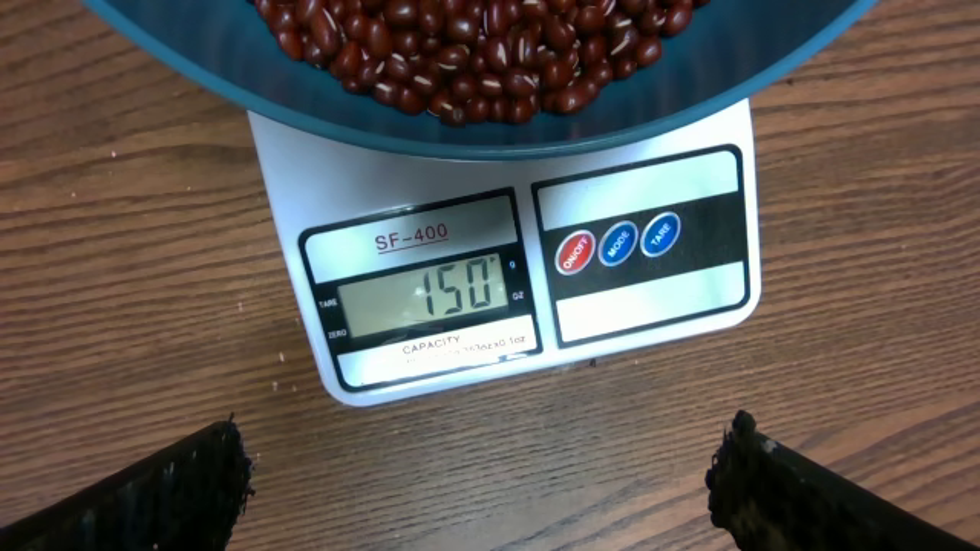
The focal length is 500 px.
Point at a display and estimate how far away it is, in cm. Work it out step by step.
Pixel: (423, 296)
Opposite edges: (343, 311), (502, 279)
Size in the image = √((502 - 343)² + (311 - 279)²) = 162 px
Actual size ≈ 5.2 cm
Depth = focal length × actual size / size in the image = 500 × 5.2 / 162 = 16.0 cm
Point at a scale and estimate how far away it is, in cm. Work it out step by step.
Pixel: (484, 270)
Opposite edges: (284, 260), (759, 246)
Size in the image = √((759 - 284)² + (260 - 246)²) = 475 px
Actual size ≈ 15.4 cm
Depth = focal length × actual size / size in the image = 500 × 15.4 / 475 = 16.2 cm
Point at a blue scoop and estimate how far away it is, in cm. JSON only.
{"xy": [751, 39], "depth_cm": 9.1}
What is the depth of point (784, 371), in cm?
19.1
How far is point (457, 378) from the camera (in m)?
0.168
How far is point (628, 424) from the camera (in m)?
0.189
